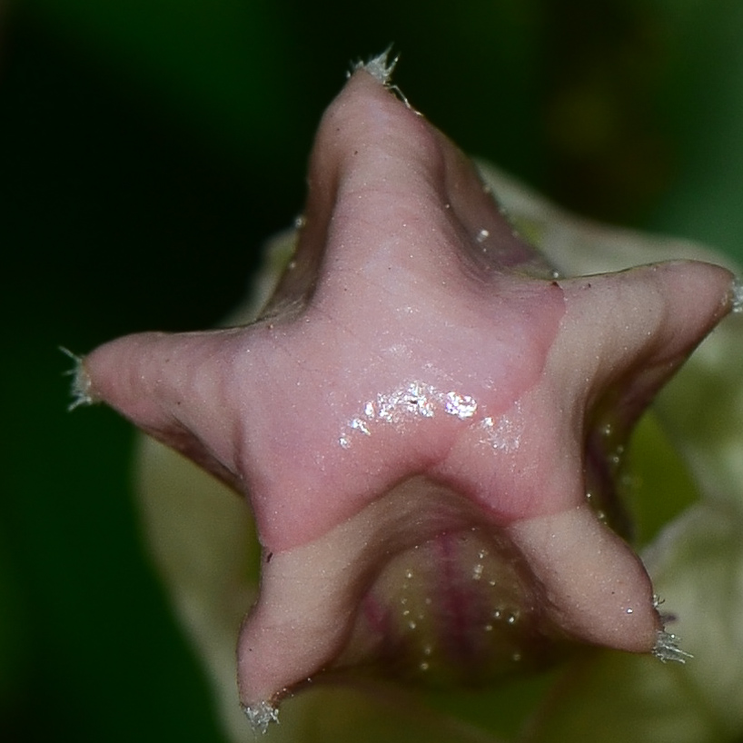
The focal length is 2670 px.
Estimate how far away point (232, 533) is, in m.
0.075
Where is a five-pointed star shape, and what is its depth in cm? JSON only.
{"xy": [417, 397], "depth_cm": 5.8}
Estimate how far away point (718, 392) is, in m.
0.079
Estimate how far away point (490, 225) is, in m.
0.066
